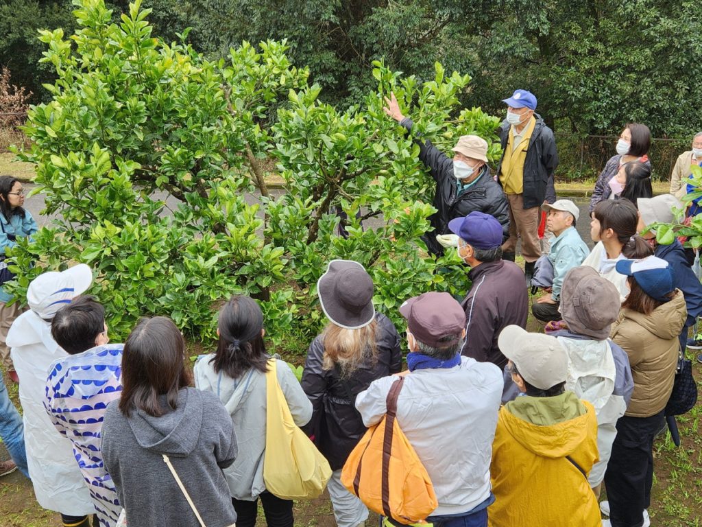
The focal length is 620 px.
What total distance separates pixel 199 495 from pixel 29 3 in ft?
67.3

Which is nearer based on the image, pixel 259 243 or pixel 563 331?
pixel 563 331

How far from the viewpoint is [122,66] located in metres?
4.35

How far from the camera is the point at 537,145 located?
6.11 meters

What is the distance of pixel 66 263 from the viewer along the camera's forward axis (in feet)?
16.6

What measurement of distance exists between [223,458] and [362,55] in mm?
12290

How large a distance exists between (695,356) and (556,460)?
3805 millimetres

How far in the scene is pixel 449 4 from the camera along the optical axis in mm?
12672

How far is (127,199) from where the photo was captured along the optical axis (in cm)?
405

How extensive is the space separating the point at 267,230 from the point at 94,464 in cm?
190

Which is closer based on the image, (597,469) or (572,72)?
(597,469)

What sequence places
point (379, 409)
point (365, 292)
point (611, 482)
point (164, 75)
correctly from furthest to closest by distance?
point (164, 75), point (611, 482), point (365, 292), point (379, 409)

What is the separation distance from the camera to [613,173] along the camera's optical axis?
243 inches

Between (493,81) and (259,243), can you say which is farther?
(493,81)

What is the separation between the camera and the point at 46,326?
3.07 m

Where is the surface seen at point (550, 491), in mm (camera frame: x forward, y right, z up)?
(2643, 844, -966)

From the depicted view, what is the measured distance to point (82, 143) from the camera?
4223 mm

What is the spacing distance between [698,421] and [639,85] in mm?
9634

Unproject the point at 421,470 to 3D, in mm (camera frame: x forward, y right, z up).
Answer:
(2393, 269, -793)

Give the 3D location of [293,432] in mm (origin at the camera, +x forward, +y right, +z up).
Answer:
(2805, -257, -760)

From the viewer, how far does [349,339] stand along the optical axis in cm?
289

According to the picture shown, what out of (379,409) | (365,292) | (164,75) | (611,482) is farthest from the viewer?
(164,75)

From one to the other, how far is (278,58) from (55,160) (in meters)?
2.06
